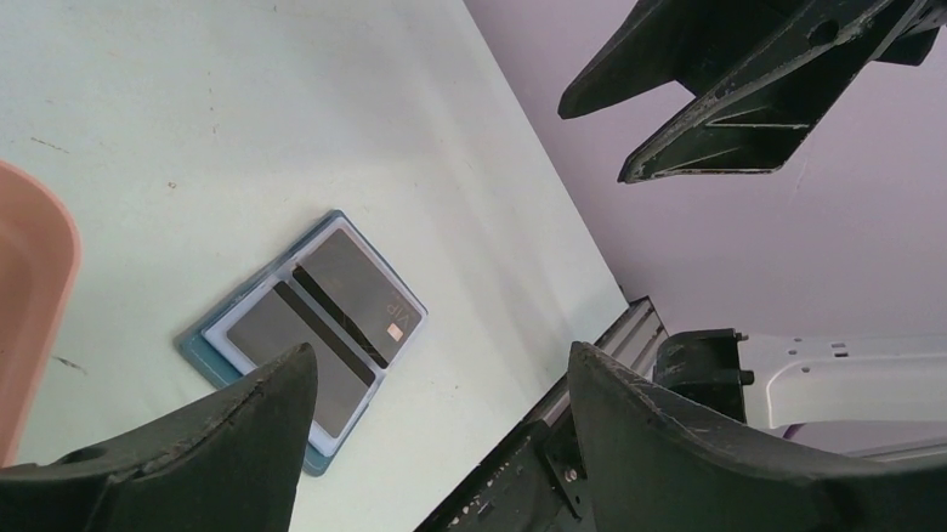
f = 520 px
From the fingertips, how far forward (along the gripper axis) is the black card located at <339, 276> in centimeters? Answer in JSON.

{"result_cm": 14.4}

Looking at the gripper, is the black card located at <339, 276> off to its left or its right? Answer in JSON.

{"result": "left"}

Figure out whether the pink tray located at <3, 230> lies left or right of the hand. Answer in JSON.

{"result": "left"}

